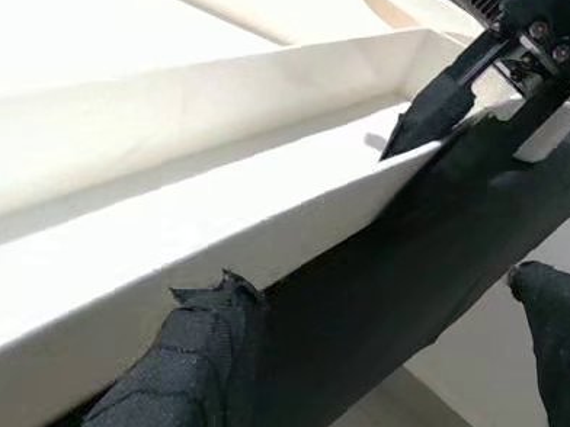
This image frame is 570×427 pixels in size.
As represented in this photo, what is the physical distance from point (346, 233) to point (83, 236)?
79 millimetres

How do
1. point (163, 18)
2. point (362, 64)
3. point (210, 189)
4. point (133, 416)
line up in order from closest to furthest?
1. point (133, 416)
2. point (210, 189)
3. point (362, 64)
4. point (163, 18)

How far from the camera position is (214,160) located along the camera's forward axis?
20.9 centimetres

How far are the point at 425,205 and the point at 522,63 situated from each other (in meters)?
0.065

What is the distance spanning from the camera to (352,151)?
0.773ft

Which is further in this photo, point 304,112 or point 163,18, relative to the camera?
point 163,18

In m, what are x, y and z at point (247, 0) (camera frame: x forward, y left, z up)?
(0.334, 0.020, 0.117)

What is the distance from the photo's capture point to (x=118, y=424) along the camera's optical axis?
6.5 cm

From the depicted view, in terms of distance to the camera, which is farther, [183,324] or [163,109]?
[163,109]

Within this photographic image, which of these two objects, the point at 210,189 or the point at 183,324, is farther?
the point at 210,189

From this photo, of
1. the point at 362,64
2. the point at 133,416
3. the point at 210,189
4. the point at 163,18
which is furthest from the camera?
the point at 163,18

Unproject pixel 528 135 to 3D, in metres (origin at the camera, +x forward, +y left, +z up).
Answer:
(0.219, -0.093, 0.030)

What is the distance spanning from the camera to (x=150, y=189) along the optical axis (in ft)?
0.615

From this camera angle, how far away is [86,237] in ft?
0.528

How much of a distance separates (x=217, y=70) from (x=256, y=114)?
0.023 metres

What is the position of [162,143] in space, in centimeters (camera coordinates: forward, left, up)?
(19.9, 4.0, 2.3)

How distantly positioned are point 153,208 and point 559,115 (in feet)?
0.494

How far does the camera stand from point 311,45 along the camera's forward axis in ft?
0.736

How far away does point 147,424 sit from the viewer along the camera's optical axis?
0.212 feet

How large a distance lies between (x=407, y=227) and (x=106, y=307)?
15.5 centimetres

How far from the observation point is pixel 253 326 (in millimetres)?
93

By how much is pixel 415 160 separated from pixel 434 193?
34 mm

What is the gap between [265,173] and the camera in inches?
8.22
